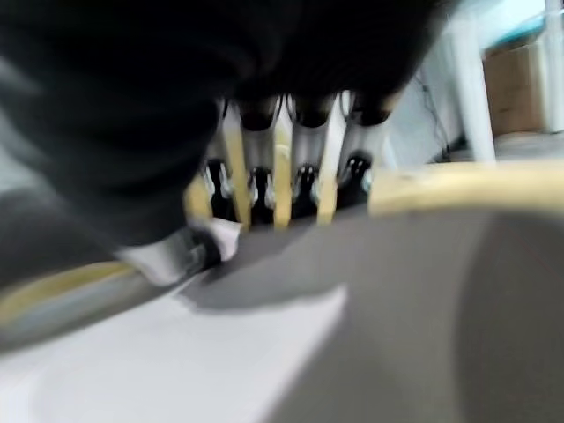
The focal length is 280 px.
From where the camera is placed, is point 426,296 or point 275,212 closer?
point 426,296

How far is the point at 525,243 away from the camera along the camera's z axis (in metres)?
0.09

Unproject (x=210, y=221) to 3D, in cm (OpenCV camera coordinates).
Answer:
(-2.5, -0.2, 12.0)

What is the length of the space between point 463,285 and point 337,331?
0.04 m

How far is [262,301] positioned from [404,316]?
4.6 centimetres

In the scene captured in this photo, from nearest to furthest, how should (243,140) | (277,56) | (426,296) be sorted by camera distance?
(277,56)
(426,296)
(243,140)

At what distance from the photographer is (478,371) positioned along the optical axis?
0.07 metres

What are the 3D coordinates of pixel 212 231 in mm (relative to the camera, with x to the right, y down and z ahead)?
(-23, 2, 113)

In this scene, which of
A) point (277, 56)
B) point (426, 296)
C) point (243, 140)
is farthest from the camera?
point (243, 140)

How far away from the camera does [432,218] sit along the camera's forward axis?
0.11m

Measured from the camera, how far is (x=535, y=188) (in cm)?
10.9

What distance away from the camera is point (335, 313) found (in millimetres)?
91

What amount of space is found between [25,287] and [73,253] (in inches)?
1.11

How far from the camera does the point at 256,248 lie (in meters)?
0.12

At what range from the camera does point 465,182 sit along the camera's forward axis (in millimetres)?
118

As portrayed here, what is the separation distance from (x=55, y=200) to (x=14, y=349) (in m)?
0.09

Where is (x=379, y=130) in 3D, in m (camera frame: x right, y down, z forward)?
(0.045, -0.038, 0.113)

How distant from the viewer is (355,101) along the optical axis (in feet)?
0.31

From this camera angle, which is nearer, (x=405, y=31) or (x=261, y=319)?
(x=405, y=31)

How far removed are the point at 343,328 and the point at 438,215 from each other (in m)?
0.06

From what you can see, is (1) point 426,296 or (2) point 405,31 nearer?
(2) point 405,31

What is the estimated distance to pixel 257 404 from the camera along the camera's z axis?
76mm

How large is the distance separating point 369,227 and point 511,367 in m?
0.06
